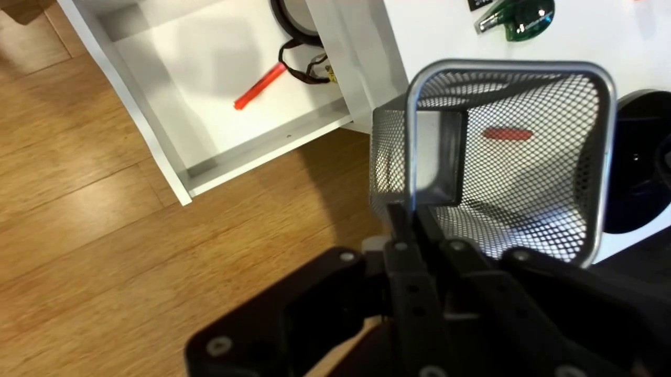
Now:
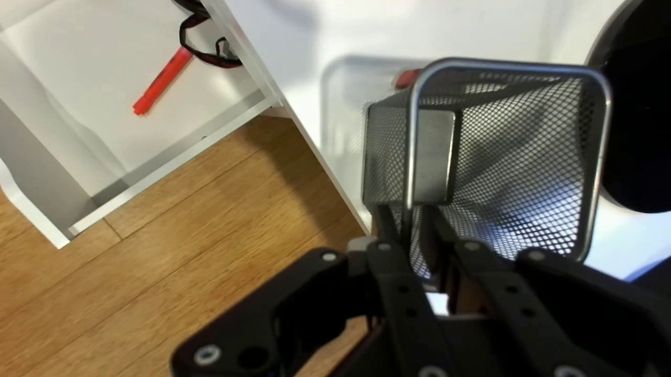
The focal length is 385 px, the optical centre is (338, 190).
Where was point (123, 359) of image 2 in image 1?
[144, 314]
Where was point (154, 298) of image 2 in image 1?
[182, 263]
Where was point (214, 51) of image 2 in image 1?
[303, 70]
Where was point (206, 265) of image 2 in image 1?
[231, 240]
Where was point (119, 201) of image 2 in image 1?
[228, 176]
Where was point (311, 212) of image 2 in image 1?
[327, 207]
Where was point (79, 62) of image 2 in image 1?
[201, 61]
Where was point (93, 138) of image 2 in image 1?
[198, 122]
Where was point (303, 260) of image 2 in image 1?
on the gripper
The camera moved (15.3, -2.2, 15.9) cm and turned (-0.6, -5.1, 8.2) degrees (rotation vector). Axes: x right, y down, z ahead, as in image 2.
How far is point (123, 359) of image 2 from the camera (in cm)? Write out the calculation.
Match in image 1: (144, 314)
Lens distortion: small
With the camera's turn undone = (144, 314) rotated by (0.6, 5.1, -8.2) degrees = (204, 328)
Disparity in x = 204 - 123 = 81 px
Pixels from centre = 204 - 338 = -134 px
Depth = (focal length * move right - pixels from centre * move ahead) / disparity = (385 * 15.3 - (-134) * 15.9) / 81 = (5890.5 - (-2130.6)) / 81 = 8021.1 / 81 = 99.0 cm
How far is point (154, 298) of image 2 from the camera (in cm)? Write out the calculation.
Match in image 1: (182, 263)
Lens distortion: small
With the camera's turn undone = (182, 263) rotated by (0.6, 5.1, -8.2) degrees = (232, 275)
Disparity in x = 232 - 154 = 78 px
Pixels from centre = 232 - 338 = -106 px
Depth = (focal length * move right - pixels from centre * move ahead) / disparity = (385 * 15.3 - (-106) * 15.9) / 78 = (5890.5 - (-1685.4)) / 78 = 7575.9 / 78 = 97.1 cm
